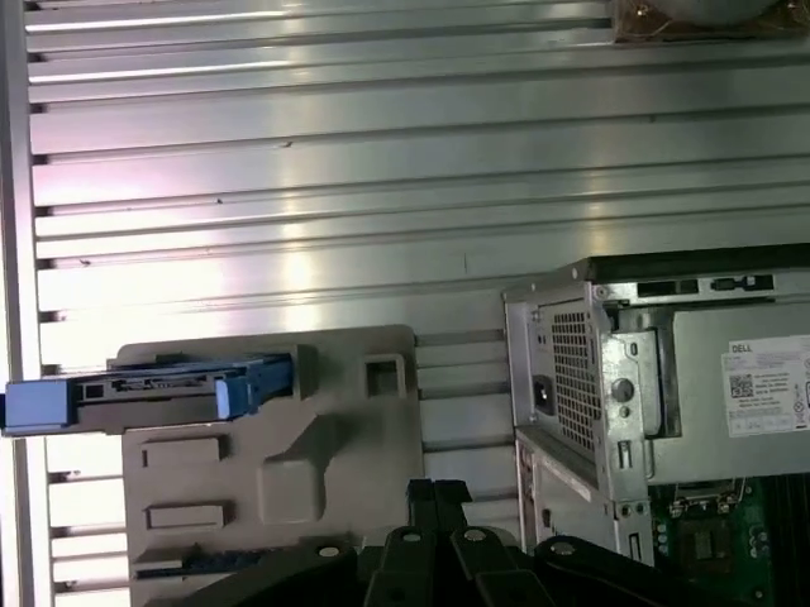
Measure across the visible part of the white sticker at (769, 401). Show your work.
Real span ≈ 3.7 cm
Endpoints: (764, 348), (772, 431)
Apparent span = √((772 − 764)² + (431 − 348)²) = 83 px
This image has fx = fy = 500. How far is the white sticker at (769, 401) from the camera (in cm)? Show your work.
Distance = focal length × real span / apparent span = 500 × 3.7 / 83 = 22.3 cm
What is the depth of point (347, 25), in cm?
38.9
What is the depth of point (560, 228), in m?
0.39
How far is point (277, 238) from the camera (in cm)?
38.0
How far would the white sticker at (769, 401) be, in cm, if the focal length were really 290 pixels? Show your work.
Distance = focal length × real span / apparent span = 290 × 3.7 / 83 = 12.9 cm
